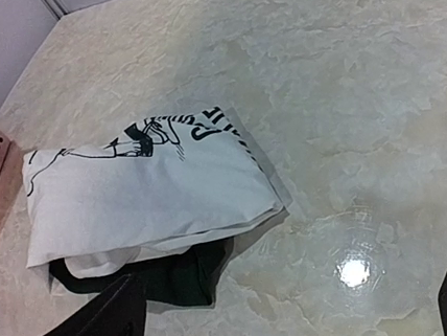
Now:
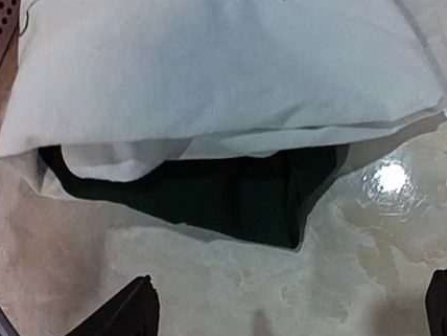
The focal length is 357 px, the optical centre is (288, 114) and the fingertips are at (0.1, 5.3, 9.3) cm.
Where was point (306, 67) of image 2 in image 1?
[196, 199]
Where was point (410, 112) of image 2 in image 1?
[258, 214]
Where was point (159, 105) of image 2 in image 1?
[118, 230]
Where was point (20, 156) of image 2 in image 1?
[41, 266]
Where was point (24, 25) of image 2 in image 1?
[30, 189]
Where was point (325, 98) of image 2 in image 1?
[206, 215]
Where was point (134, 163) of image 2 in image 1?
[109, 264]
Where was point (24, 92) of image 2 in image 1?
[41, 229]
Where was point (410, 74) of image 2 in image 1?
[256, 193]
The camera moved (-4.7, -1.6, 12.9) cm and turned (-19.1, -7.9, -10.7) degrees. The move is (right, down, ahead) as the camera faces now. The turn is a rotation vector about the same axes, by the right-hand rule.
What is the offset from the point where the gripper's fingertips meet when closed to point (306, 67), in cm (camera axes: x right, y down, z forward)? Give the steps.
Match in image 1: (196, 199)
Lens distortion: too large to triangulate
Estimated depth ~ 16.6 cm
Right of the camera = (x - centre x) * depth / focal length = (306 - 288) * 16.6 / 357 = 0.8 cm
Down from the camera = (y - centre y) * depth / focal length = (67 - 114) * 16.6 / 357 = -2.2 cm
Offset = (right, down, depth) - fingertips = (0.8, -2.2, 16.6) - (0.1, 5.3, 9.3) = (0.7, -7.5, 7.3) cm
Between the fingers? no
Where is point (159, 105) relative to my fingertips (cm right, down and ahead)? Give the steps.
Match in image 1: (118, 230)
Lens distortion: too large to triangulate
Estimated depth ~ 13.8 cm
Right of the camera ~ -5.2 cm
Down from the camera ~ -0.4 cm
Offset = (right, down, depth) - fingertips = (-5.2, -0.4, 13.8) - (0.1, 5.3, 9.3) = (-5.3, -5.7, 4.5) cm
Between the fingers? no
